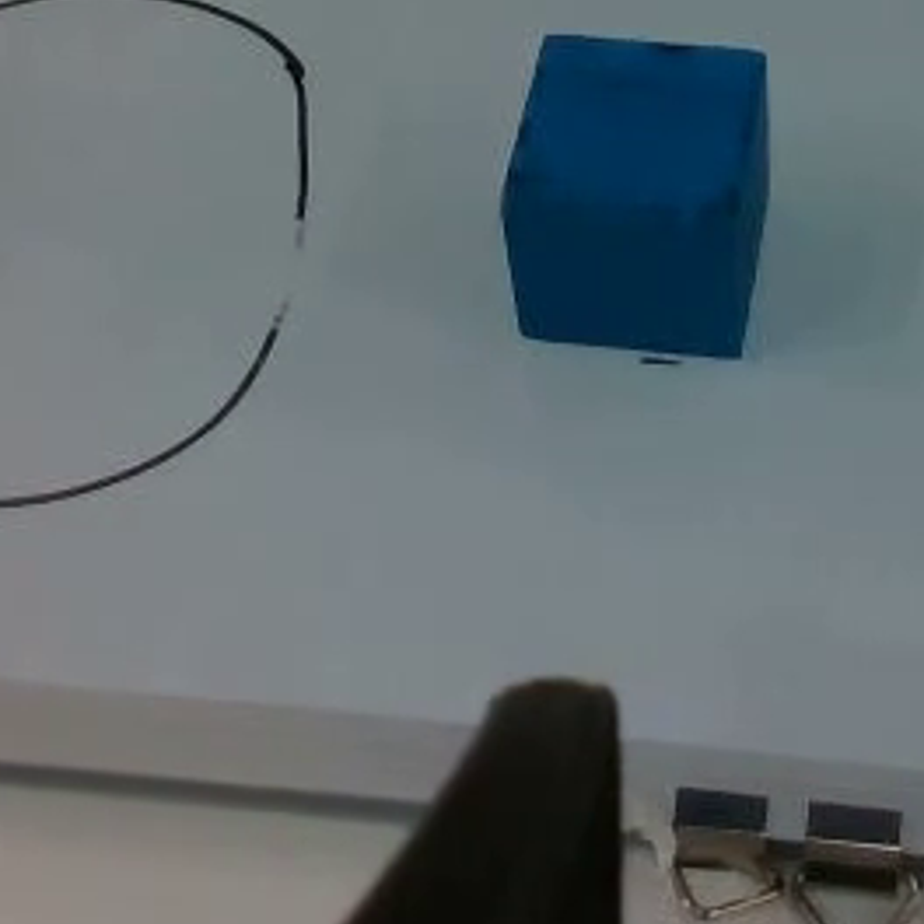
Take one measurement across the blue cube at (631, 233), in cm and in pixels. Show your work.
Physical span ~ 6.9 cm
Opposite edges: (623, 349), (646, 42)
Span in the image = sqrt((646 - 623)**2 + (349 - 42)**2) = 308 px
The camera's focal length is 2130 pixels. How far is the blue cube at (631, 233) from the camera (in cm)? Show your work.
Distance from the camera = focal length * physical span / span in the image = 2130 * 6.9 / 308 = 47.7 cm
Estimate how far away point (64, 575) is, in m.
0.452
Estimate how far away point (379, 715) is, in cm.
42.8
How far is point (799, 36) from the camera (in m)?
0.544
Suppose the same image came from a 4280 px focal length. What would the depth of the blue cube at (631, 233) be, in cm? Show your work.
Distance from the camera = focal length * physical span / span in the image = 4280 * 6.9 / 308 = 95.9 cm
